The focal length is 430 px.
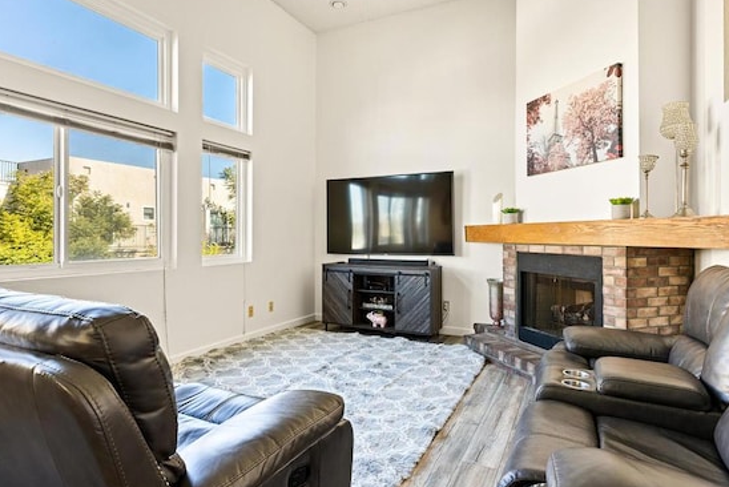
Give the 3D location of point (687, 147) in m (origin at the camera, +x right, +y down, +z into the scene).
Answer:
(1.89, -0.57, 2.51)

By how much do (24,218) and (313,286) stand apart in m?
3.17

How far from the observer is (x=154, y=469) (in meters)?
0.86

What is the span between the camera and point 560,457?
0.94m

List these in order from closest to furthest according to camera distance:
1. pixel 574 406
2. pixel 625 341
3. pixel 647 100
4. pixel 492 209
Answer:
pixel 574 406 < pixel 625 341 < pixel 647 100 < pixel 492 209

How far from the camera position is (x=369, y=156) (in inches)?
204

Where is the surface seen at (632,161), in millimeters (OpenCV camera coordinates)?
(1812, -554, 2897)

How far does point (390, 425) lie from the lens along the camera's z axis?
97.2 inches

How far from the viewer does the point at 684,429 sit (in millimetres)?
1517

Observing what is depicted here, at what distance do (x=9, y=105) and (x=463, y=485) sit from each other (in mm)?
3281

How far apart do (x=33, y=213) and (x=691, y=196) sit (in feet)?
14.1

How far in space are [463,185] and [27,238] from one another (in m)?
3.79

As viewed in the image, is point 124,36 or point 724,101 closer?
point 724,101

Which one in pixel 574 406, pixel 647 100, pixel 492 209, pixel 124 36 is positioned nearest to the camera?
pixel 574 406

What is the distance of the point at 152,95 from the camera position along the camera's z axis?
3585 millimetres

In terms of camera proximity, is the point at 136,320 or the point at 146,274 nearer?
the point at 136,320

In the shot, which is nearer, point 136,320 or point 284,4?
point 136,320

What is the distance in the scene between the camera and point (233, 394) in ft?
5.28

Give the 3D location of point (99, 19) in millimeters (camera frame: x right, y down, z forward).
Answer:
(-1960, -1657, 3213)

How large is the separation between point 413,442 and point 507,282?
2.20m

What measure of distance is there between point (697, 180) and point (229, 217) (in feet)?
12.7

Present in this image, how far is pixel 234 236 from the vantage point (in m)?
4.46

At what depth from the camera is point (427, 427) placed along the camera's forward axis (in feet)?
7.92
